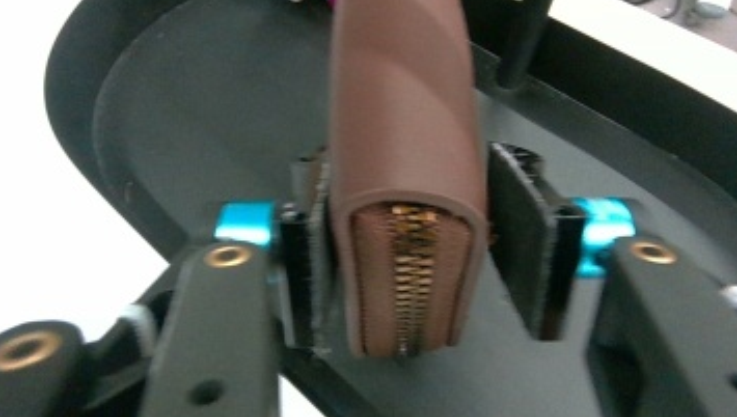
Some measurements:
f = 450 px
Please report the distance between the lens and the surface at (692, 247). 15.4 centimetres
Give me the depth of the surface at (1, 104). 19.2 centimetres
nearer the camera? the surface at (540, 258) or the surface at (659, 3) the surface at (540, 258)
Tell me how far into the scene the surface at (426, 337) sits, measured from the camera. 9.5 centimetres
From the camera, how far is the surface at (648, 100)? 16.2 centimetres
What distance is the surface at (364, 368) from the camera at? 13.8 centimetres
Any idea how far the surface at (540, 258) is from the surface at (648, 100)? 11.9 centimetres
